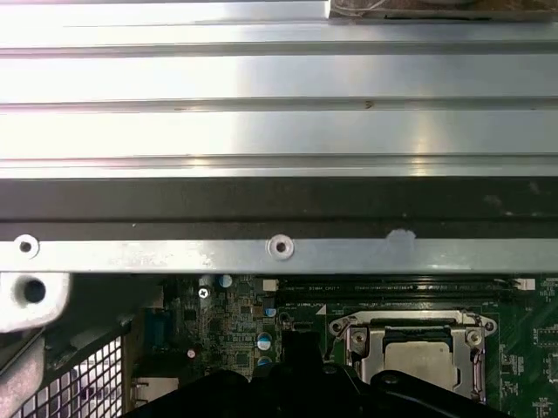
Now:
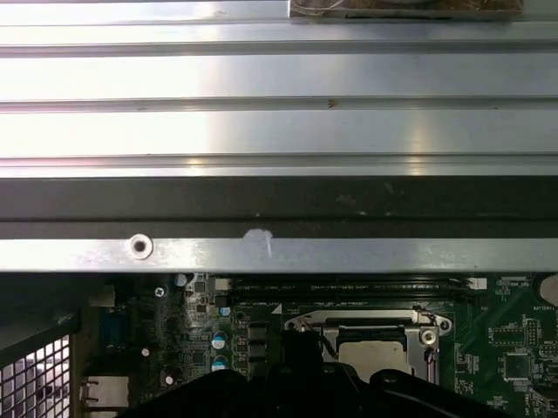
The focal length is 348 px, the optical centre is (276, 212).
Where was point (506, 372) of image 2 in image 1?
[552, 373]
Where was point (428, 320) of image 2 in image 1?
[473, 321]
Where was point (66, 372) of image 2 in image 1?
[119, 373]
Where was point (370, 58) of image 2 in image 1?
[408, 59]
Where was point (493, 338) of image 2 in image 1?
[538, 339]
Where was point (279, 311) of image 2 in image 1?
[323, 312]
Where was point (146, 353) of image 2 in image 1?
[192, 355]
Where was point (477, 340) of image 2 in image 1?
[521, 340]
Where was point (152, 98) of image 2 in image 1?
[190, 99]
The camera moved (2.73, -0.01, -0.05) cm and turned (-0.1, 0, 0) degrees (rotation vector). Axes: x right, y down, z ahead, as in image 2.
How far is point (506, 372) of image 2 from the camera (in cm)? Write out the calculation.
Same point in image 1: (552, 373)
Lens distortion: small
Corrected for the turn = (552, 373) rotated by (0.1, 0, 0) degrees = (552, 372)
Shift in x = 552 − 506 = 46 px
Pixels from centre = 552 − 276 = 276 px
Depth = (focal length × move right − pixels from centre × move ahead) ÷ shift = (348 × 2.73 − 276 × (-0.05)) ÷ 46 = (950.04 − (-13.8)) ÷ 46 = 963.84 ÷ 46 = 21.0 cm
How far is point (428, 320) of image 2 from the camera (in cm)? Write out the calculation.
Same point in image 1: (473, 321)
Lens distortion: small
Corrected for the turn = (473, 321) rotated by (0.1, 0, 0) degrees = (473, 320)
Shift in x = 473 − 428 = 45 px
Pixels from centre = 473 − 276 = 197 px
Depth = (focal length × move right − pixels from centre × move ahead) ÷ shift = (348 × 2.73 − 197 × (-0.05)) ÷ 45 = (950.04 − (-9.85)) ÷ 45 = 959.89 ÷ 45 = 21.3 cm
